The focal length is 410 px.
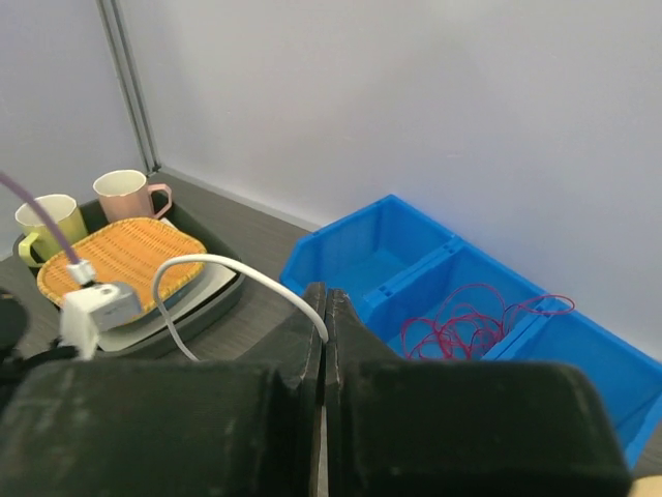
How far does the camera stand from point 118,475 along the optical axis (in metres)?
0.03

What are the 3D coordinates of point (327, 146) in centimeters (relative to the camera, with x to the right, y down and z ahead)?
(-0.9, -17.6, 70.3)

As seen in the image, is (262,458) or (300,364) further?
(300,364)

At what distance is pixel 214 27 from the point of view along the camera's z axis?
67.5cm

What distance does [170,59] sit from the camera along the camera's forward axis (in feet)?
2.50

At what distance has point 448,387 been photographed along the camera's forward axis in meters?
0.03

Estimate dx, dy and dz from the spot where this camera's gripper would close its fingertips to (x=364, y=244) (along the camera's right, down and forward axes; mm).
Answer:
(58, -23, 556)

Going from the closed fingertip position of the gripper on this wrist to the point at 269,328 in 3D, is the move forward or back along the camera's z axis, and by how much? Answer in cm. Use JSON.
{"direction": "forward", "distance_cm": 46.0}

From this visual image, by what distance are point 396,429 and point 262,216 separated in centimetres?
80.1

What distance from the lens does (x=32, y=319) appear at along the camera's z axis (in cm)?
59.9

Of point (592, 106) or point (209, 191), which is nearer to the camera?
point (592, 106)

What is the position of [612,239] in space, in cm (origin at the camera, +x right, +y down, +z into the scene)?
(38.6, -1.1, 55.2)

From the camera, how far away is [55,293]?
53.8cm

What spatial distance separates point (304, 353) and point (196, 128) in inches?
33.33

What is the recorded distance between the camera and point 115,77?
81.3 cm

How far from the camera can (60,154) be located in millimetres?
776

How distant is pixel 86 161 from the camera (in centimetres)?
82.6

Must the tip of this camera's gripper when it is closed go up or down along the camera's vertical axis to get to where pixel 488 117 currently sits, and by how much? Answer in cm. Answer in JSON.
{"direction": "up", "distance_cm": 19.4}

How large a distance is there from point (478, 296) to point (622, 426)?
23.1 centimetres

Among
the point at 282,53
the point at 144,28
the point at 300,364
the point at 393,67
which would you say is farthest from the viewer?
the point at 144,28

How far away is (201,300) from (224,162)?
36.4 cm

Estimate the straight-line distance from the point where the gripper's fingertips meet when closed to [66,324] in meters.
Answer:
0.31

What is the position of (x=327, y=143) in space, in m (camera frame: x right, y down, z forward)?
(-0.009, -0.180, 0.699)

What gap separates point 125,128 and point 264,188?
34.3 cm

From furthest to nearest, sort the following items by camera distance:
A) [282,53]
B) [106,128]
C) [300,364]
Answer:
[106,128] → [282,53] → [300,364]

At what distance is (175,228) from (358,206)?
332mm

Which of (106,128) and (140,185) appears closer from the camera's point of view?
(140,185)
